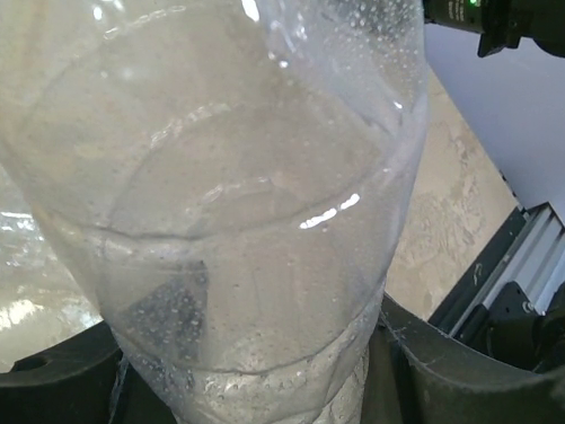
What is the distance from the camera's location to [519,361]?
0.445 m

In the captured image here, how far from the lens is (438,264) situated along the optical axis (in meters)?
0.504

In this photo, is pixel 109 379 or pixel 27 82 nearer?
pixel 109 379

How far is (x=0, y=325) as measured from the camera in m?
0.280

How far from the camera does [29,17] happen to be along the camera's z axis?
225mm

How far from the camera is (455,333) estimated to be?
1.575 feet

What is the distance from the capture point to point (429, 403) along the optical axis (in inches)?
2.43

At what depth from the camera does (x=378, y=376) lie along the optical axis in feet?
0.321

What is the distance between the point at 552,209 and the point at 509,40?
463 mm

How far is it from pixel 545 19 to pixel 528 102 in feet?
1.228

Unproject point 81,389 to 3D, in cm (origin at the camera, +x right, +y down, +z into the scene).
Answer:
(-2.9, 2.6, 6.4)

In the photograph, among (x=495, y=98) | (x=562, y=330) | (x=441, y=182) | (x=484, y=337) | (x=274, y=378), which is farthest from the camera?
(x=495, y=98)

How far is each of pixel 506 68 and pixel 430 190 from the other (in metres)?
0.234

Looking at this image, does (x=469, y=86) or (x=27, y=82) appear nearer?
(x=27, y=82)

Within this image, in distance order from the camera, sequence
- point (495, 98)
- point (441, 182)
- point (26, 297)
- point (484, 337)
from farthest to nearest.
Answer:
point (495, 98) > point (441, 182) > point (484, 337) > point (26, 297)

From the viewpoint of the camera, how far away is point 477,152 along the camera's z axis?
0.630 metres

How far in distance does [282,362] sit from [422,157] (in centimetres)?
53.7

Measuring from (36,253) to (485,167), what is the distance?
57.3cm

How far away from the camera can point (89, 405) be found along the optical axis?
2.64 inches

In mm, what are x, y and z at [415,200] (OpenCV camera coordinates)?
(160, -14, 521)

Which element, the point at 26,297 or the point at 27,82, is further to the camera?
the point at 26,297

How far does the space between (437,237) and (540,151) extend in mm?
261

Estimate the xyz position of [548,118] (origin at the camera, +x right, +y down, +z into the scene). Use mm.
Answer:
(379, -132, 605)
